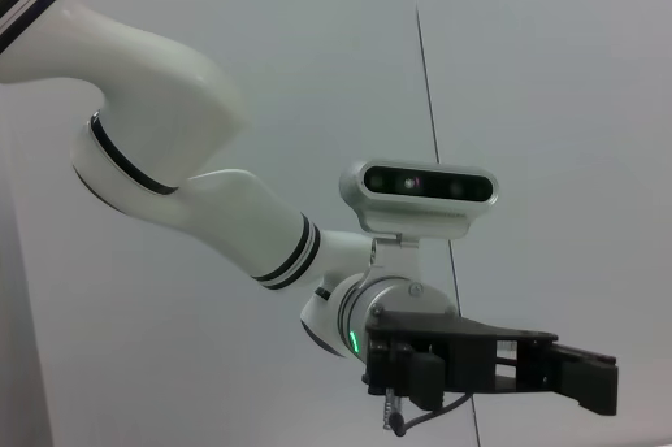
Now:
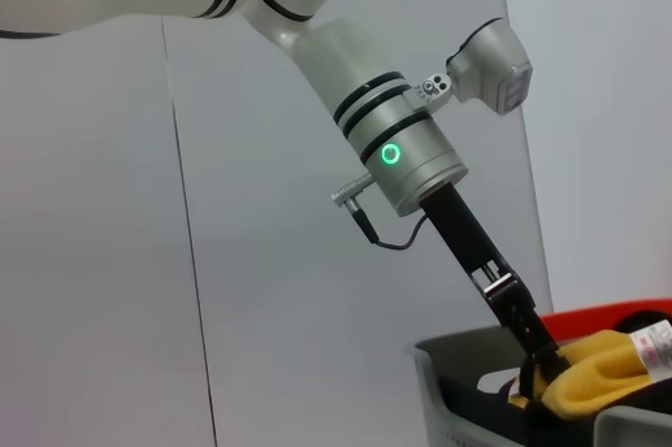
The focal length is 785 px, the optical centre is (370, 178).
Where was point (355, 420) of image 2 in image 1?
[616, 353]
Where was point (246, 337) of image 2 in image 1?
[496, 261]
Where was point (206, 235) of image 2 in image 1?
[452, 157]
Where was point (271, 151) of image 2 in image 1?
[519, 65]
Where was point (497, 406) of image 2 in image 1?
out of view
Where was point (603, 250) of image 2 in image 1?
out of view
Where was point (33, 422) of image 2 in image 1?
[296, 335]
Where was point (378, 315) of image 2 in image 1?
[642, 242]
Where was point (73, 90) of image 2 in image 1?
[319, 12]
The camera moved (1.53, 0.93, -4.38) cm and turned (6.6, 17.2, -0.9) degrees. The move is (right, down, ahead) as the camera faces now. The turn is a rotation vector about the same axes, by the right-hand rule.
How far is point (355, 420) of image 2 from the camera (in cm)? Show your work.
Match in image 1: (616, 353)
Lens distortion: small
With the camera's turn undone = (616, 353) rotated by (-6.6, -17.2, 0.9) degrees = (373, 443)
Parallax in y = 443 - 420 = 23 px
Pixels from centre = 443 - 178 = 265 px
Depth = (focal length × move down - pixels from centre × move ahead) / parallax = (785 × 0.93 - 265 × (-4.38)) / 23 = (730.05 - (-1160.7)) / 23 = 1890.75 / 23 = 82.2 cm
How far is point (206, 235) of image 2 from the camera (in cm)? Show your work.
Match in image 1: (452, 157)
Lens distortion: small
With the camera's turn undone = (452, 157) rotated by (-6.6, -17.2, 0.9) degrees = (213, 248)
Parallax in y = 248 - 235 = 13 px
Pixels from centre = 248 - 178 = 70 px
Depth = (focal length × move down - pixels from centre × move ahead) / parallax = (785 × 0.93 - 70 × (-4.38)) / 13 = (730.05 - (-306.6)) / 13 = 1036.65 / 13 = 79.7 cm
